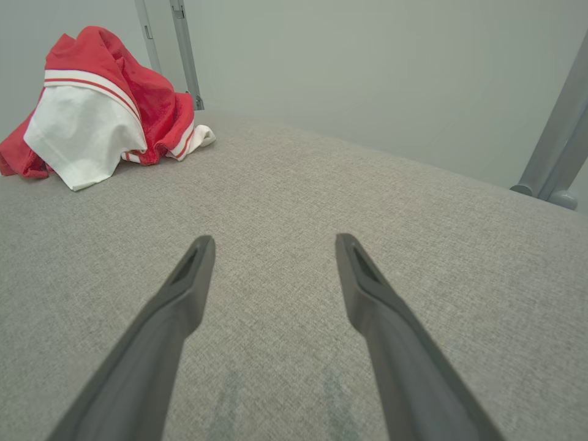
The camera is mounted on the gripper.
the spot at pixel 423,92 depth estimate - 54.4 centimeters
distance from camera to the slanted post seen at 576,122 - 44.4 centimeters
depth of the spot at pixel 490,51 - 46.0 centimeters
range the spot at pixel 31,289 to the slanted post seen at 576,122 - 65.7 centimeters
